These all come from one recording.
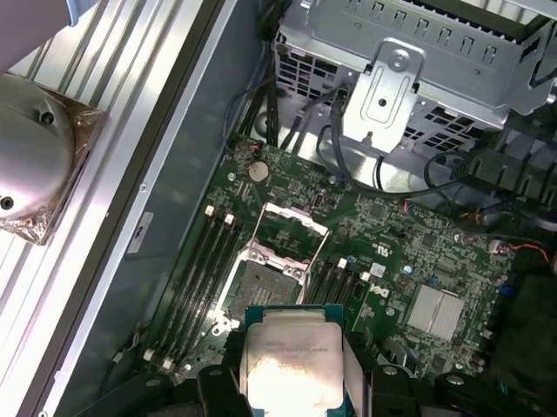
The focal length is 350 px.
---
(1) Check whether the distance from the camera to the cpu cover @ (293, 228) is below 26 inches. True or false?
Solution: true
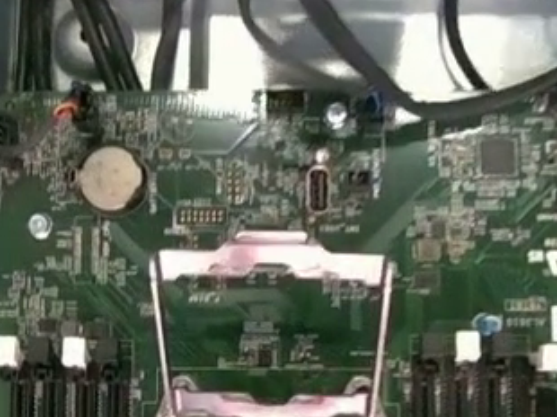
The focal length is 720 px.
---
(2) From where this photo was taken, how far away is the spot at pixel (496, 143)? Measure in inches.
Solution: 9.1
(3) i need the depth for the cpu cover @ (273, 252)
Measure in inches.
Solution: 8.9
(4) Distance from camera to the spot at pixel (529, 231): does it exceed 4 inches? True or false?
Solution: true
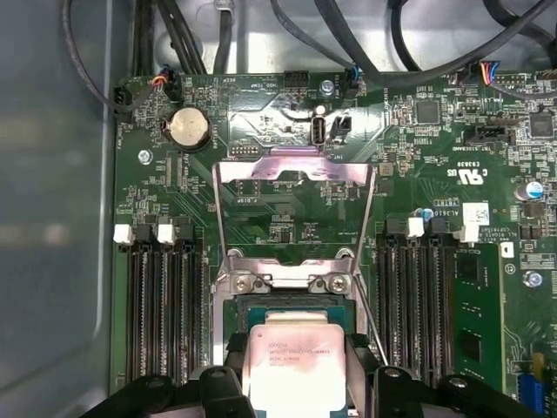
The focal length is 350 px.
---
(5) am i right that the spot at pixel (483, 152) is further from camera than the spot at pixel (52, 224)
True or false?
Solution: true
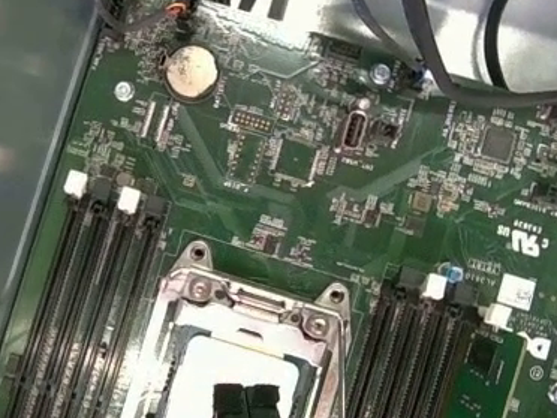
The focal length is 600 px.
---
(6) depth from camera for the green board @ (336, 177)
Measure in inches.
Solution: 9.3
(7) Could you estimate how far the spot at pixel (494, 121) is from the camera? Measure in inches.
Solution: 9.5
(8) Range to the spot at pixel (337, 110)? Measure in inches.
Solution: 9.3
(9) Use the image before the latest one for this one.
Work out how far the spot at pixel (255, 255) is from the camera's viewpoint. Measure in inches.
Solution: 6.8
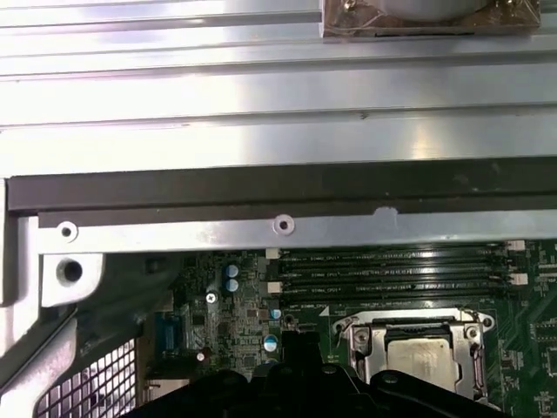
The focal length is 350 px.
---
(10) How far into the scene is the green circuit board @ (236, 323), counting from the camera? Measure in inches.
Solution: 8.7
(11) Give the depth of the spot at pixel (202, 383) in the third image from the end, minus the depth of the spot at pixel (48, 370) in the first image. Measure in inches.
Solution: -3.5
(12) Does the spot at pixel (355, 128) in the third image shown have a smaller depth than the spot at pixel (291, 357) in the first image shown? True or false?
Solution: false
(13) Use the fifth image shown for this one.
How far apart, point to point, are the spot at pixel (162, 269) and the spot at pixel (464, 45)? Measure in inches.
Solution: 10.6
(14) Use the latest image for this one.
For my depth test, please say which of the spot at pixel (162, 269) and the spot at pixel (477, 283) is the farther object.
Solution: spot at pixel (477, 283)
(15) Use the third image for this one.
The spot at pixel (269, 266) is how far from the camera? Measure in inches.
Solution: 6.6
